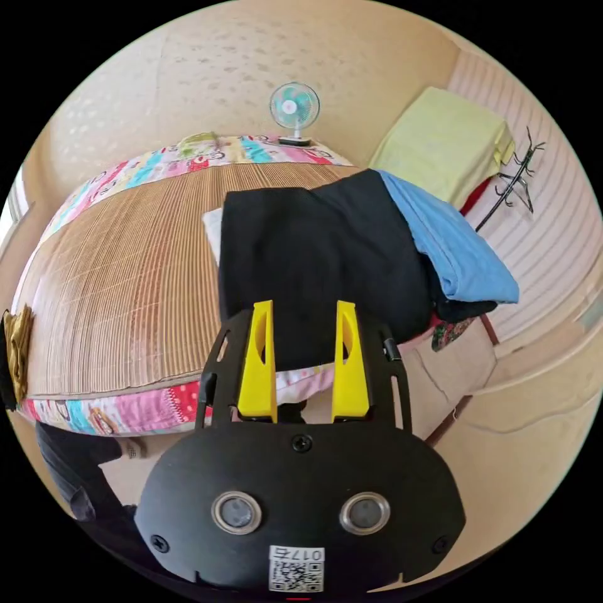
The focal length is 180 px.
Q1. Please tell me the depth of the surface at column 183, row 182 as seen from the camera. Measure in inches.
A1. 17.8 in.

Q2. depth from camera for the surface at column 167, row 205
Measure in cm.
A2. It's about 37.7 cm away.

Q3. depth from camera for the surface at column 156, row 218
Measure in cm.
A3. Its depth is about 34.6 cm.

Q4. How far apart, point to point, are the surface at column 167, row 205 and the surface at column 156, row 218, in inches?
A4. Best guess: 2.5 in.

